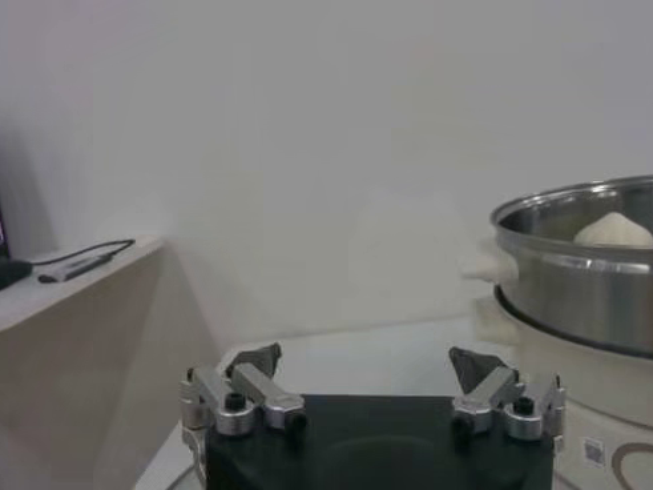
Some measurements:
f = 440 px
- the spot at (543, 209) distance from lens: 0.451 meters
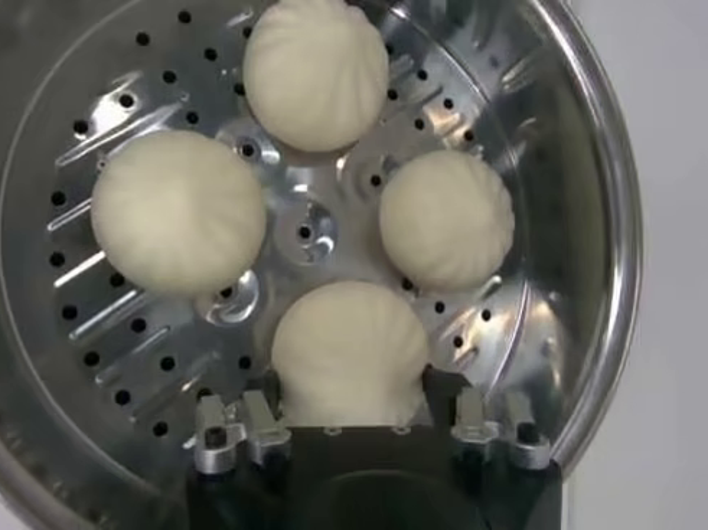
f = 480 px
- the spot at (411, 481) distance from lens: 0.132 meters
